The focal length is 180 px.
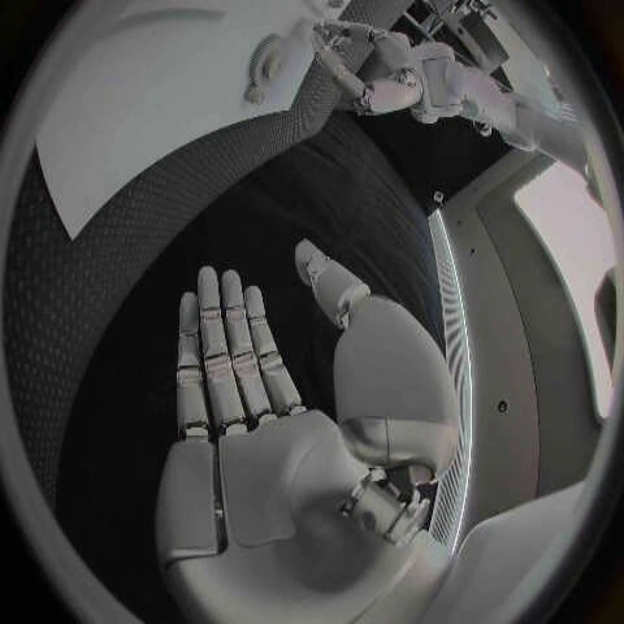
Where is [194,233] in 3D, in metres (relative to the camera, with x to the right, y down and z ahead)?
(-0.173, -0.096, 0.227)

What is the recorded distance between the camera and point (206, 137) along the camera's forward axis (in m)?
0.142

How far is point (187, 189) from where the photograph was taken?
0.566ft

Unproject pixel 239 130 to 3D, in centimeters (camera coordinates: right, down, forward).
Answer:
(-9.7, -21.0, 19.1)

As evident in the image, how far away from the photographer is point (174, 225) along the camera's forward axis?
18.8 centimetres

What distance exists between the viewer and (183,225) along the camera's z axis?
0.695 ft

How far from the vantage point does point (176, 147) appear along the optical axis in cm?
11.3

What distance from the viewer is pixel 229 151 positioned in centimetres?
20.5

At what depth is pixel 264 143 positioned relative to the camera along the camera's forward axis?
291mm

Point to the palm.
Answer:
(280, 481)

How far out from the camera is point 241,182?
0.302 meters
